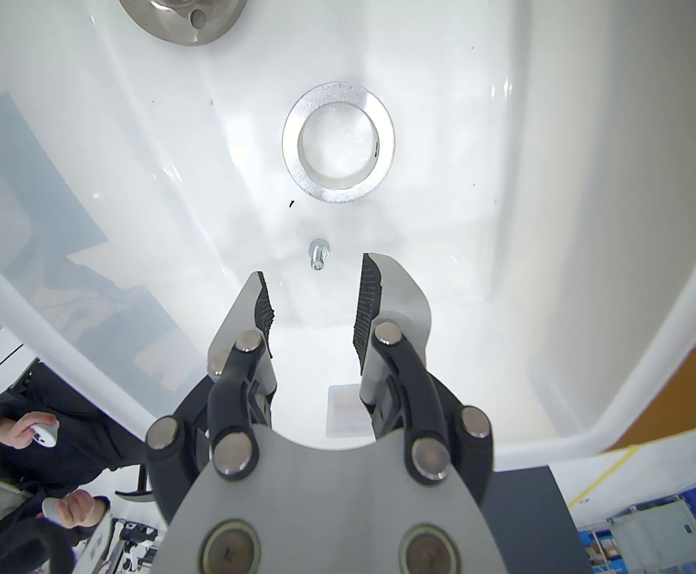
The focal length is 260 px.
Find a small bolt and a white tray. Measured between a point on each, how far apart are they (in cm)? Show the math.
Small bolt: at (316, 254), depth: about 15.6 cm
White tray: at (572, 217), depth: about 14.2 cm
Offset across the image: about 15.1 cm
Depth offset = 15.6 - 14.2 = 1.4 cm
Straight-line distance = sqrt(offset across the image^2 + depth offset^2) = sqrt(15.1^2 + 1.4^2) = 15.2 cm
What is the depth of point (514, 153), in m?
0.12
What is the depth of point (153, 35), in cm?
9.7
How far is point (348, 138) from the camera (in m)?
0.12
